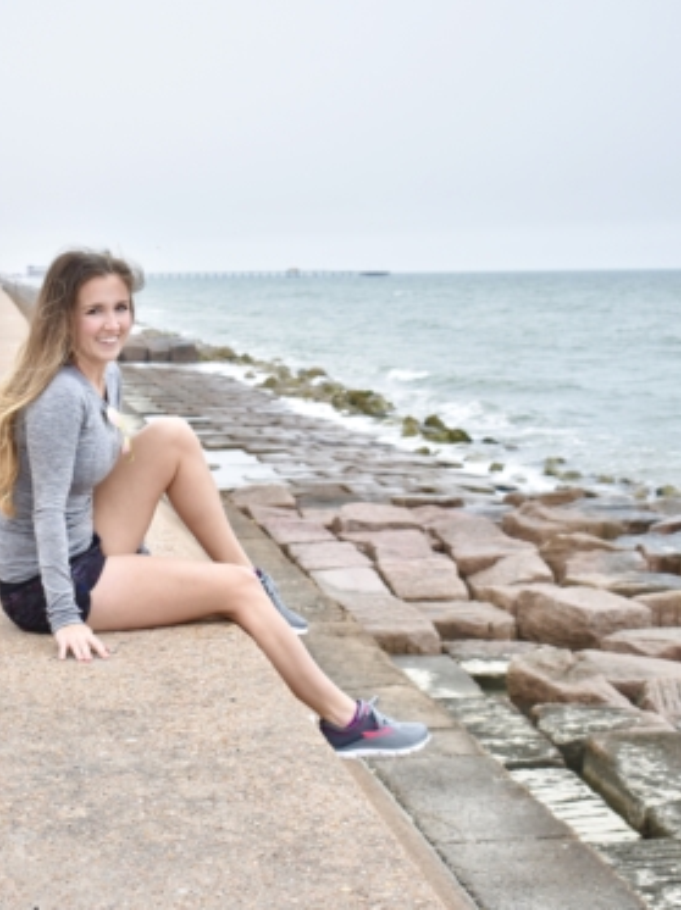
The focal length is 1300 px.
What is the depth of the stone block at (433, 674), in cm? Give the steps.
Opposite edges: (392, 659), (484, 695)
Physical size ≈ 41.4 cm
Size in pixels = √((484 - 392)² + (695 - 659)²) = 99 px
Distance from the camera = focal length · physical size / size in pixels = 1300 · 41.4 / 99 = 543.6 cm
